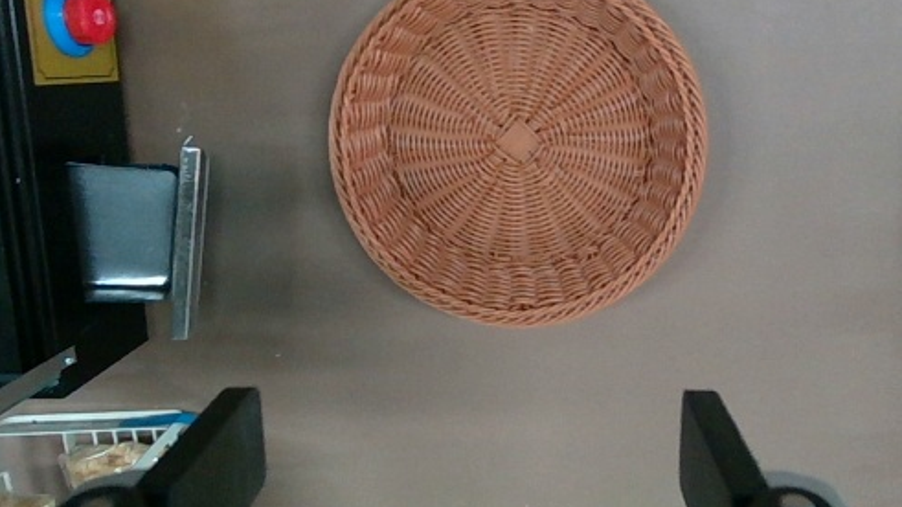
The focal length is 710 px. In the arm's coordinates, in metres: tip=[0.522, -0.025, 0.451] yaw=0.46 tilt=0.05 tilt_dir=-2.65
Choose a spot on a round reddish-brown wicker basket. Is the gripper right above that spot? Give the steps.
Round reddish-brown wicker basket: at (520, 138)
Where the gripper would land: (540, 148)
Error right in the picture ≈ -0.016 m
Error up in the picture ≈ 0.008 m
Picture right, in the arm's axes = (cos(yaw), sin(yaw)) = (cos(0.46), sin(0.46)) = (0.896, 0.444)
Picture up, in the arm's axes = (-sin(yaw), cos(yaw)) = (-0.444, 0.896)
Move = error right × picture right + error up × picture up = -0.016 × (0.896, 0.444) + 0.008 × (-0.444, 0.896) = (-0.018, 0.000) m
Target = tip + move = (0.522, -0.025) + (-0.018, 0.000) = (0.504, -0.025) m
Distance to move = √((-0.018)² + 0.000²) = 0.018 m
Lined up (within 0.02 m)? 0.018 < 0.02, so yes
